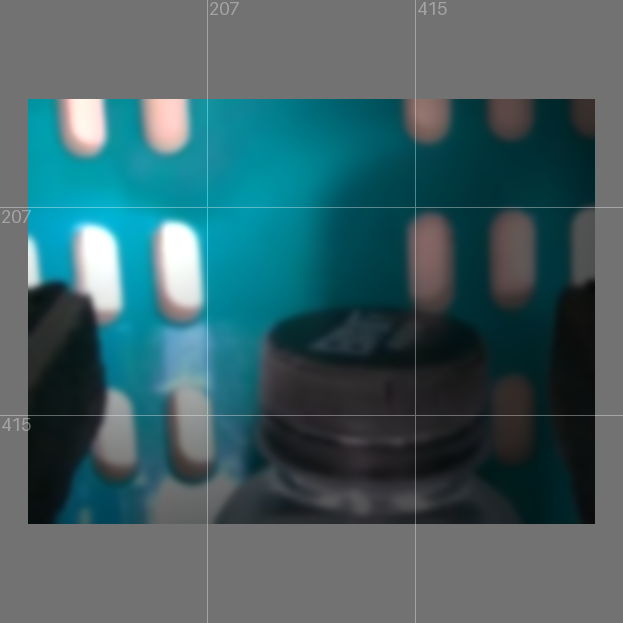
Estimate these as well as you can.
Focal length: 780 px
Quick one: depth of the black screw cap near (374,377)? It's 120 mm away.
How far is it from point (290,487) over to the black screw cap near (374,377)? approx 26 mm
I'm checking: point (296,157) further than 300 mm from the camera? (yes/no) no
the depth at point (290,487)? I'd say 133 mm.
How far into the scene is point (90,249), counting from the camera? About 175 mm from the camera.
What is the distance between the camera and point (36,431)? Depth: 101 mm.
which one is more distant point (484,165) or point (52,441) That would be point (484,165).
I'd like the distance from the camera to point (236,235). I'd say 172 mm.
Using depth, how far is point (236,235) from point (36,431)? About 80 mm, straight-line.
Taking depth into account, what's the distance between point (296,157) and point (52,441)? Roughly 84 mm in a straight line.
